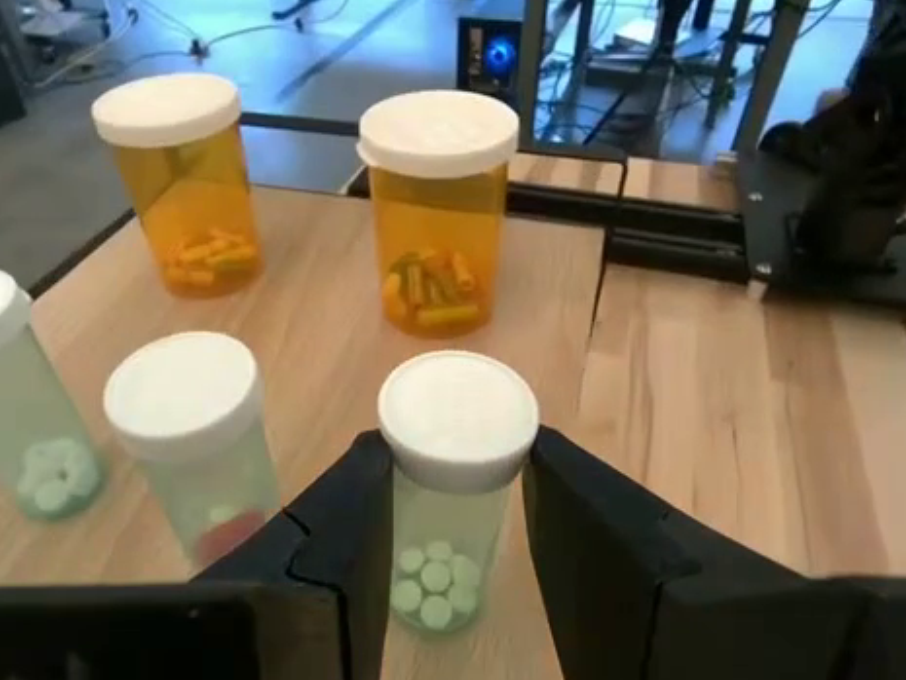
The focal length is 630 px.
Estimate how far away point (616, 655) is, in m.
0.068
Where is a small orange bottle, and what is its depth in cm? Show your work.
Pixel: (166, 117)
Endpoints: (161, 77), (191, 295)
Size in pixels = sqrt((191 - 161)**2 + (295 - 77)**2) = 220 px
Real size ~ 7.3 cm
Depth = focal length * real size / size in pixels = 630 * 7.3 / 220 = 20.9 cm
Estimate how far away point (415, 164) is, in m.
0.170
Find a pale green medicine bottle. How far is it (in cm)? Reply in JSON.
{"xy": [456, 402], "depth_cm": 10.2}
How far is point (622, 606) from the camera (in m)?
0.066
